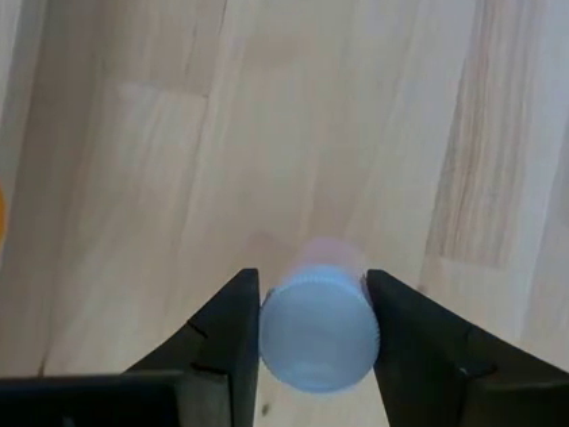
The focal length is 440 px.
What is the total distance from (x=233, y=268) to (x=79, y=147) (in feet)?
0.239

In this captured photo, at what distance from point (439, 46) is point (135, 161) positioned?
12.5cm

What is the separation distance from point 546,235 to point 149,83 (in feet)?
0.549

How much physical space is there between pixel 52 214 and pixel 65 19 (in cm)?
7.2

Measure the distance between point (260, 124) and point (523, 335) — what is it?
0.446 ft

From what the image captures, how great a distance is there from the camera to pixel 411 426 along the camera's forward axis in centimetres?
8.1

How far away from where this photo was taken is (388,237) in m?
0.172

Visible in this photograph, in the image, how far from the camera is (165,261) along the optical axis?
164 mm

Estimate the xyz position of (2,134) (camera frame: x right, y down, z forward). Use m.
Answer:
(-0.078, -0.022, 0.118)

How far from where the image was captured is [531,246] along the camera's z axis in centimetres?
17.8

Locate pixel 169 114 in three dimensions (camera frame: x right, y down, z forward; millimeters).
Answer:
(-43, -37, 163)

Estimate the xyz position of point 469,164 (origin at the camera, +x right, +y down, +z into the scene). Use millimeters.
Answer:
(73, -19, 174)

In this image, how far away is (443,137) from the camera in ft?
0.567

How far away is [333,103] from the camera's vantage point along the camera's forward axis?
0.552 ft

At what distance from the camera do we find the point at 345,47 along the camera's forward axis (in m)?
0.168

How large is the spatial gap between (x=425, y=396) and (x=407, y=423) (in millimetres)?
12

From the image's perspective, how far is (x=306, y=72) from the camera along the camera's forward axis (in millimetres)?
167

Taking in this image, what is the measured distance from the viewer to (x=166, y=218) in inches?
6.46
